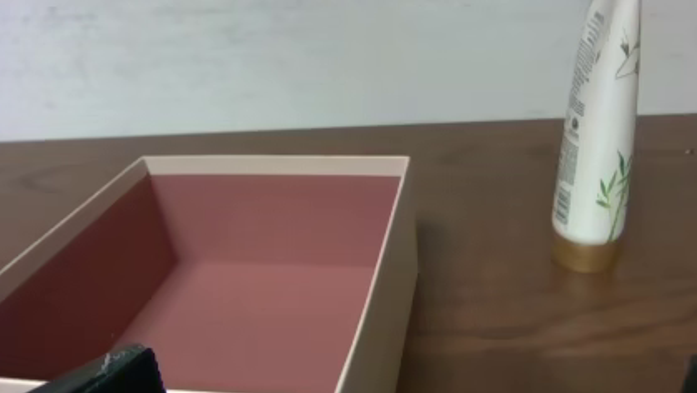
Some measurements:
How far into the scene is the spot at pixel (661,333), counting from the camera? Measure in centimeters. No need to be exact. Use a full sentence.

The estimated depth of the spot at pixel (661,333) from the camera is 30 cm.

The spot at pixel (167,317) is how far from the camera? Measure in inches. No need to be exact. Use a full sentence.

From the lens, the spot at pixel (167,317) is about 15 in away.

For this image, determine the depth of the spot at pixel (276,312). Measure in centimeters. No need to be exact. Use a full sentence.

Seen from the camera, the spot at pixel (276,312) lies at a depth of 36 cm.

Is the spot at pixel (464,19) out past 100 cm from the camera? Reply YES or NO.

NO

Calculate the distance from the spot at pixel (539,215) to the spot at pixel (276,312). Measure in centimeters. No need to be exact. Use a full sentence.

The distance separating the spot at pixel (539,215) and the spot at pixel (276,312) is roughly 22 cm.

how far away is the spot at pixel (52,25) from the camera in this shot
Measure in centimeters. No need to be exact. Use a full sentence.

Relative to the camera, the spot at pixel (52,25) sits at a depth of 62 cm.

